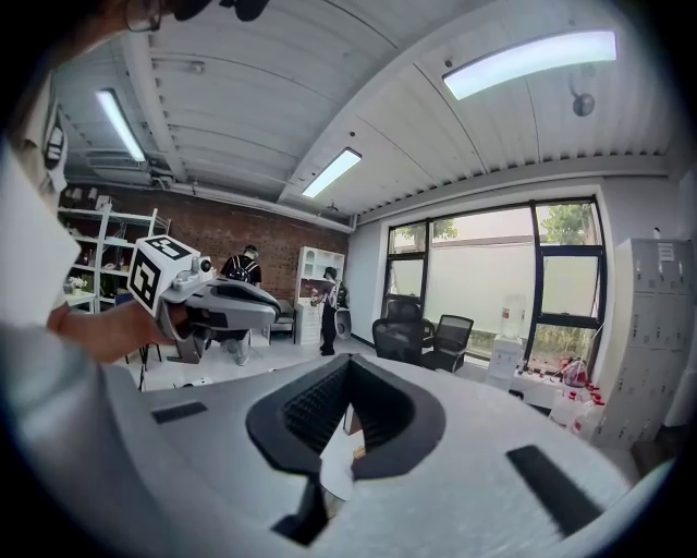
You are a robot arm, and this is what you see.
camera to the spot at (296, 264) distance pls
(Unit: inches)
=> 140.2 inches
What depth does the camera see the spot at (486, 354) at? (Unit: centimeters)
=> 185.9 centimeters
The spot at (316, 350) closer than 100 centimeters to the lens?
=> no
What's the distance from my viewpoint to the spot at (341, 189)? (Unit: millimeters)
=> 2799 millimeters
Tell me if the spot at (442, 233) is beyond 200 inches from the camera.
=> no
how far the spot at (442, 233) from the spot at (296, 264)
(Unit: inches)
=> 119.1 inches
